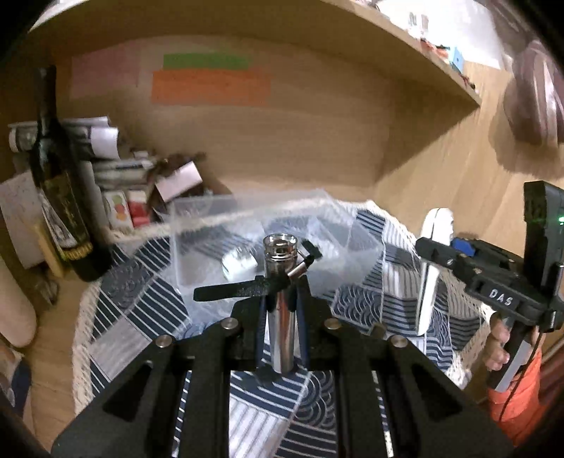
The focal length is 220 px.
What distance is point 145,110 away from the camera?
26.8 centimetres

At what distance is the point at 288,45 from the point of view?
274 millimetres

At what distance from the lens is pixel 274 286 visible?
0.104 meters

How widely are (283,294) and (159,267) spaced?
21.9 cm

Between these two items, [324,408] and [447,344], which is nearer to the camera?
[324,408]

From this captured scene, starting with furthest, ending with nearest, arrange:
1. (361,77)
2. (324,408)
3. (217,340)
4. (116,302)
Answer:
(361,77) > (116,302) > (324,408) > (217,340)

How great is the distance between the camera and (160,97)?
265 millimetres

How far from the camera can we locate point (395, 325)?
0.808 feet

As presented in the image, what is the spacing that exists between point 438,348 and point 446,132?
0.383 metres

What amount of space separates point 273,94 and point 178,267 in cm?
31.6

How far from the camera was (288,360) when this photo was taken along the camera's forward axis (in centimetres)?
13.0

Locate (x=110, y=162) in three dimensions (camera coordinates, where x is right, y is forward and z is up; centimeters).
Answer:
(-23.6, 21.9, 9.0)

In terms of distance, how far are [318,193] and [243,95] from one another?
21.6 centimetres

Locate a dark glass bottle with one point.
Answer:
(60, 197)

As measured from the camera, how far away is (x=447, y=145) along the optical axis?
0.307m

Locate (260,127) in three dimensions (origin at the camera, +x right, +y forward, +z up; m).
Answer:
(-0.039, 0.360, 0.182)

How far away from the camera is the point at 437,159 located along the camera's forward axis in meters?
0.334

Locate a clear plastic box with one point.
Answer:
(211, 225)

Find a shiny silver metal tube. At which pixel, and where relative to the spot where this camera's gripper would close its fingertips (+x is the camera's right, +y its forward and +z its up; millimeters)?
[280,299], offset (-1, -22, -3)

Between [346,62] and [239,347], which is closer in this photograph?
[239,347]
